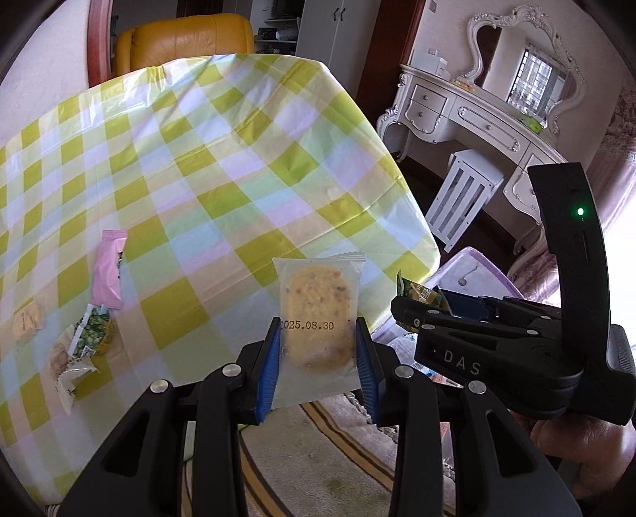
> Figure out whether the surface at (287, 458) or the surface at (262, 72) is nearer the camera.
the surface at (287, 458)
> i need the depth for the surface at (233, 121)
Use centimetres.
~35.7 cm
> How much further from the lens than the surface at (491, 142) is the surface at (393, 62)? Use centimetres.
~15.4 cm
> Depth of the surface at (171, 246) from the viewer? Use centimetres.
~23.2 cm
